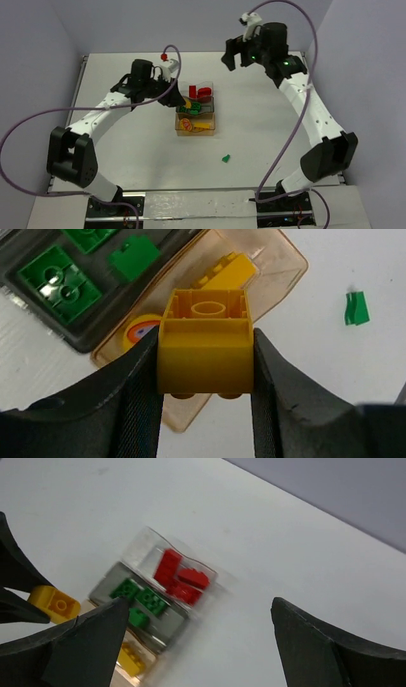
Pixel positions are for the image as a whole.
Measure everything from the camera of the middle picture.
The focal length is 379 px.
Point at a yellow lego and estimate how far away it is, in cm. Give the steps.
Position in the image: (205, 359)
Opposite edges: (158, 343), (252, 343)
Span in pixels = 252 - 158 = 94 px
Real span: about 3.1 cm
Distance = focal length * real span / span in pixels = 379 * 3.1 / 94 = 12.5 cm
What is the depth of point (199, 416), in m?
0.320
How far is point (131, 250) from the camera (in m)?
0.272
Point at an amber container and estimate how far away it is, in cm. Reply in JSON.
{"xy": [275, 261], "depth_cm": 32.1}
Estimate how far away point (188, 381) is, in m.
0.120
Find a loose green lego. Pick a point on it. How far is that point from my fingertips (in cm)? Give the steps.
Where the fingertips would meet: pixel (208, 333), depth: about 14.9 cm
Loose green lego: pixel (356, 308), depth: about 38.3 cm
Ahead = object depth - fingertip depth = 38.3 - 14.9 = 23.4 cm
Right of the fingertips: about 14.1 cm
Down from the fingertips: about 0.3 cm
Straight-line distance = sqrt(ahead^2 + right^2 + down^2) = sqrt(23.4^2 + 14.1^2 + 0.3^2) = 27.3 cm
